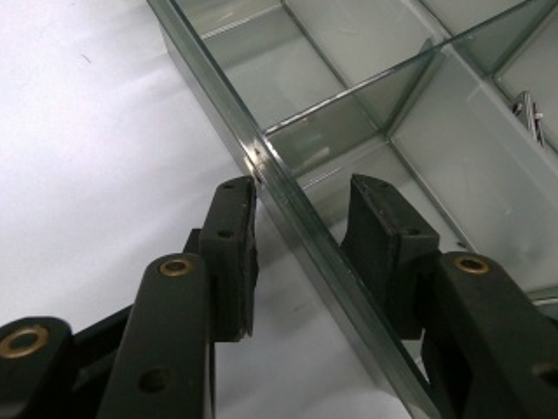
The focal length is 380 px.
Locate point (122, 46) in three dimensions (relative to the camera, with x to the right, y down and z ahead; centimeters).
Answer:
(-5.4, -5.7, 13.1)

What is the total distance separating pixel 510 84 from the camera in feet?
0.423

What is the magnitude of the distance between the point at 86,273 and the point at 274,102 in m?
0.078

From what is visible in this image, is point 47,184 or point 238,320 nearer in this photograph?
point 238,320

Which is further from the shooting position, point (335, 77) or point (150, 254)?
point (335, 77)

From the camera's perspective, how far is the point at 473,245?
112mm

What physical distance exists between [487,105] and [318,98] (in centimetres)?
5.7

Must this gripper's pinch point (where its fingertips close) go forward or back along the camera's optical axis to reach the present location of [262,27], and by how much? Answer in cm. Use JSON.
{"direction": "forward", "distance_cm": 2.4}

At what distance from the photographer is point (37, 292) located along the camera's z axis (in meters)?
0.103

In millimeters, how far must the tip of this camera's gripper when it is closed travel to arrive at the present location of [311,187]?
10

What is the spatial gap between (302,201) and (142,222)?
0.061m

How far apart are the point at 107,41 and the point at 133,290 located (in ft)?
0.288

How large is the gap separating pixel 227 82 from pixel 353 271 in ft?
0.148

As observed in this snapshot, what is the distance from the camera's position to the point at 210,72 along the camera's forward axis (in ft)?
0.269

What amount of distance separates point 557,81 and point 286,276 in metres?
0.102

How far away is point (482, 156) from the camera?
92mm

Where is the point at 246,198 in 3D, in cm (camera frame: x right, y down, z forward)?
(-0.7, -0.3, 8.5)

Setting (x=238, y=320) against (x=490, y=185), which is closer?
(x=238, y=320)

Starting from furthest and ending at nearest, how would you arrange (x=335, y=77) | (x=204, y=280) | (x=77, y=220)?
(x=335, y=77) → (x=77, y=220) → (x=204, y=280)

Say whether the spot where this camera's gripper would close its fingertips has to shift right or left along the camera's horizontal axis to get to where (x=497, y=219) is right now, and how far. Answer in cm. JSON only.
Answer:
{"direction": "right", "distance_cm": 4.7}

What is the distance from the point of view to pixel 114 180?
11.5 cm

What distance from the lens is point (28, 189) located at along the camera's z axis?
0.369ft

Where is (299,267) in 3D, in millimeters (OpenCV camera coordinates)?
(6, 17, 110)

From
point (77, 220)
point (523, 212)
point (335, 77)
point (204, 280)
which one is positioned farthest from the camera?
point (335, 77)

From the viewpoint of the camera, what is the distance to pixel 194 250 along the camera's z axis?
0.261ft

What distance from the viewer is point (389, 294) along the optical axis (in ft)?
0.241

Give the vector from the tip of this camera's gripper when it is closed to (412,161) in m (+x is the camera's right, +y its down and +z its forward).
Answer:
(0.032, -0.017, 0.007)
